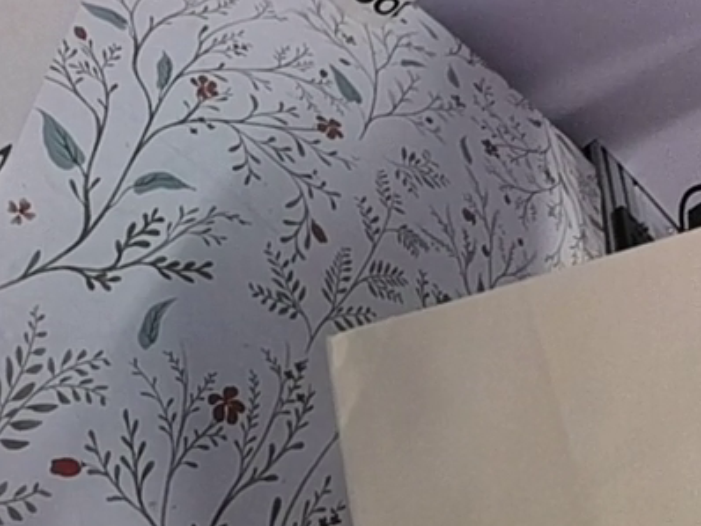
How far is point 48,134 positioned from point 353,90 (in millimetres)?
202

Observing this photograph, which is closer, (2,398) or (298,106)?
(2,398)

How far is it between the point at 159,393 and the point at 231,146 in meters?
0.129

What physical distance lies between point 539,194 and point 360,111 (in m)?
0.177

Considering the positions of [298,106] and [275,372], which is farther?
[298,106]

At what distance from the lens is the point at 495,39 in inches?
23.13

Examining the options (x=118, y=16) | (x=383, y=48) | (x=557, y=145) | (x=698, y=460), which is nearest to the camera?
(x=698, y=460)

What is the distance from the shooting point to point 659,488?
11.5cm

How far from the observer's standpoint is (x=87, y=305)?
0.191 m

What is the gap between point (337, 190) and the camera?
0.303 meters

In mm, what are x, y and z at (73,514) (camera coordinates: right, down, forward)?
(-81, 74, 153)

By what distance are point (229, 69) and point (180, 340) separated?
0.540 ft

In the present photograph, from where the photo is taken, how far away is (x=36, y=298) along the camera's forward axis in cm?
18.0

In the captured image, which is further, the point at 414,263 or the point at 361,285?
the point at 414,263

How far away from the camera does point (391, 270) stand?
0.973ft

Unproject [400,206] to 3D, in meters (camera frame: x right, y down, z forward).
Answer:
(0.028, -0.031, 0.330)

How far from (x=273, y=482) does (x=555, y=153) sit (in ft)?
1.405

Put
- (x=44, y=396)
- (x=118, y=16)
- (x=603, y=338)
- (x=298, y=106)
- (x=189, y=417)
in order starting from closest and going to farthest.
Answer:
(x=603, y=338) → (x=44, y=396) → (x=189, y=417) → (x=118, y=16) → (x=298, y=106)

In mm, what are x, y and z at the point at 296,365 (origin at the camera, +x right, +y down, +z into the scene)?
(-21, 40, 233)

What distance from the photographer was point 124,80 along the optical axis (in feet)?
0.836

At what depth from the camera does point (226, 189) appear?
259mm

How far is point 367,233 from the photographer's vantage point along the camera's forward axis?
11.79 inches

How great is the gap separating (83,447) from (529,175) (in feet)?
1.285
